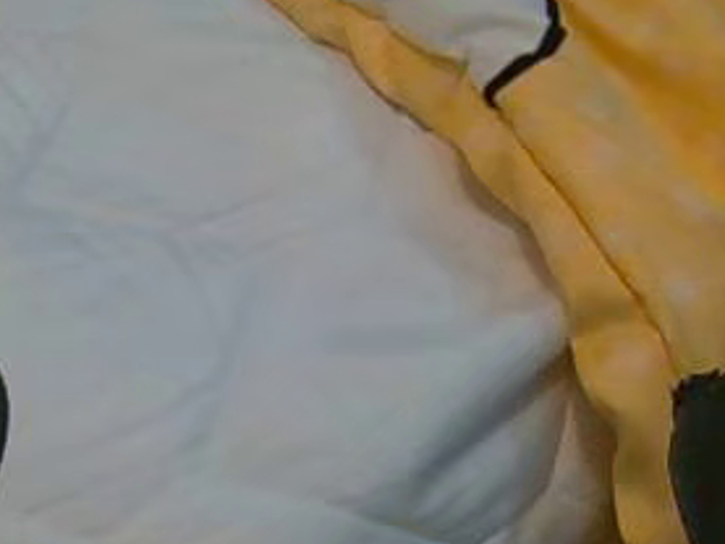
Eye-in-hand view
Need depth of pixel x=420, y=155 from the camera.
Close to 37.0 cm.
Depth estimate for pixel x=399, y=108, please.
Estimated at 38.6 cm.
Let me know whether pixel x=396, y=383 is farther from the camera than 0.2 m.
Yes
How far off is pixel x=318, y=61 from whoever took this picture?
It's roughly 40.7 cm from the lens.
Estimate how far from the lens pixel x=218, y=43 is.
Depth: 41.8 cm.
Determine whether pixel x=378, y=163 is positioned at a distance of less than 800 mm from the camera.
Yes
